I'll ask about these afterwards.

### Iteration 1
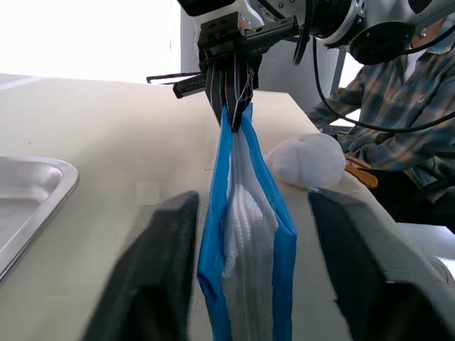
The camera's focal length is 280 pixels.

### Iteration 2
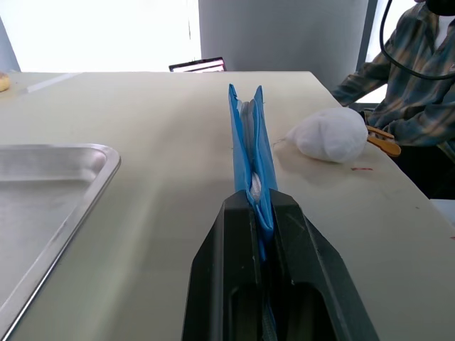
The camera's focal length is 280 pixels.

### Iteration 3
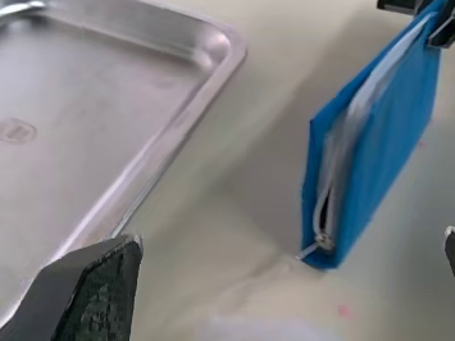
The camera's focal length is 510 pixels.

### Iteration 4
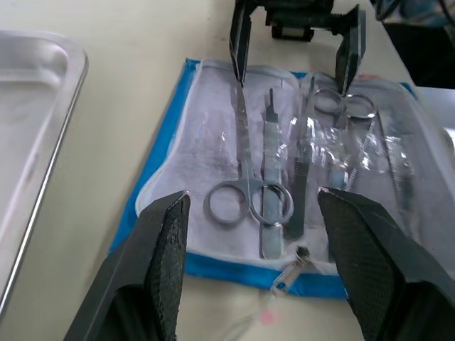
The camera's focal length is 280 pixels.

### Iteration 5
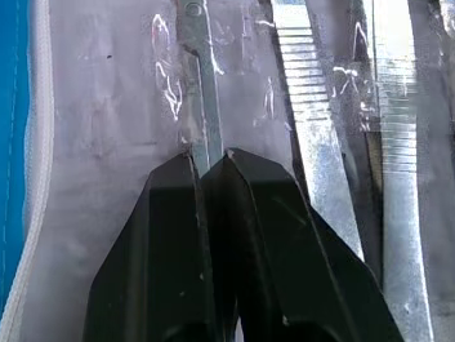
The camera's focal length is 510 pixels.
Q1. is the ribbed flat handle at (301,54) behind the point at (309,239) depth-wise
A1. Yes

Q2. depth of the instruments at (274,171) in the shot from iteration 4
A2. 0.173 metres

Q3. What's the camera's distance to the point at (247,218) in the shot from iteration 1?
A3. 0.105 metres

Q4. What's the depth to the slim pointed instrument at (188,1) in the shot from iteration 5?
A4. 0.116 metres

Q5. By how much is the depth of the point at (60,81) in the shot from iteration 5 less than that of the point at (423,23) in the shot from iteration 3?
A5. 0.157 metres

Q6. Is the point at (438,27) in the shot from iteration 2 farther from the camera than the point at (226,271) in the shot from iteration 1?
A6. Yes

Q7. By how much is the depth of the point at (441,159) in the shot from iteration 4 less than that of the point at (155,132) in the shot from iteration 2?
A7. 0.186 metres

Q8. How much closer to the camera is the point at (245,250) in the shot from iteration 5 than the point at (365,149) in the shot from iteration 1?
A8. 0.821 metres

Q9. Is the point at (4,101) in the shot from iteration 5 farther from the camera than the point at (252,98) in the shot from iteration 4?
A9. No

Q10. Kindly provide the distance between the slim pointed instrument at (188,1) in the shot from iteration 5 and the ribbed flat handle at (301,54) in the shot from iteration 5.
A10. 0.029 metres

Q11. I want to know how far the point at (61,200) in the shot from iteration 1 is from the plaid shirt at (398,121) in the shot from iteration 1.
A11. 0.938 metres

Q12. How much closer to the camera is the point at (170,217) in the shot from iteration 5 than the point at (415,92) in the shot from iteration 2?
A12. 0.773 metres

